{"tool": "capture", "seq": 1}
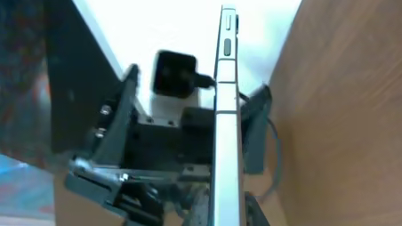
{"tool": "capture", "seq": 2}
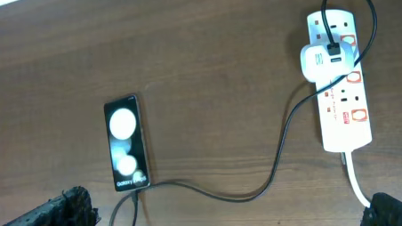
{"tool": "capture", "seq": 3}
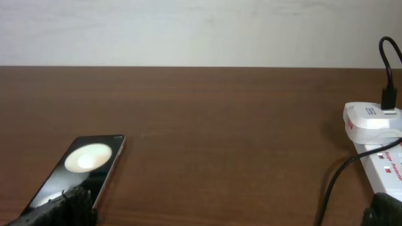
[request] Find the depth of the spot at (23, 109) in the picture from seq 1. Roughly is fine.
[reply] 168 cm or so.
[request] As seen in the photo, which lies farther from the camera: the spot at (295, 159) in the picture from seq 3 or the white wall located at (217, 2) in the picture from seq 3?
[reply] the white wall located at (217, 2) in the picture from seq 3
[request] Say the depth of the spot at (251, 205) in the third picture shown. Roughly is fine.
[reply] 31 cm from the camera.
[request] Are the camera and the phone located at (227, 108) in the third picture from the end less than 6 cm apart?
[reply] No.
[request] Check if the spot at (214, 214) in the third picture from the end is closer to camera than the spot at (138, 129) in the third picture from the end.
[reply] Yes.
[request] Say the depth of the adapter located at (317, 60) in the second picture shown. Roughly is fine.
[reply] Close to 37 cm.
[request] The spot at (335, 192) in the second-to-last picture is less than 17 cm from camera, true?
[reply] No.
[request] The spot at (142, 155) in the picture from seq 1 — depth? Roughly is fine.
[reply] Approximately 25 cm.
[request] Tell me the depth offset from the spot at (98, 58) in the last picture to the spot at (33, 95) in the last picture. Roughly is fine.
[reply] -10 cm, approximately.
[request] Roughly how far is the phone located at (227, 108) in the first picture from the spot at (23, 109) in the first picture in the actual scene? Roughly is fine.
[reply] Straight line: 186 cm.
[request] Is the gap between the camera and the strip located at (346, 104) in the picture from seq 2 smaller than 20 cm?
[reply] No.
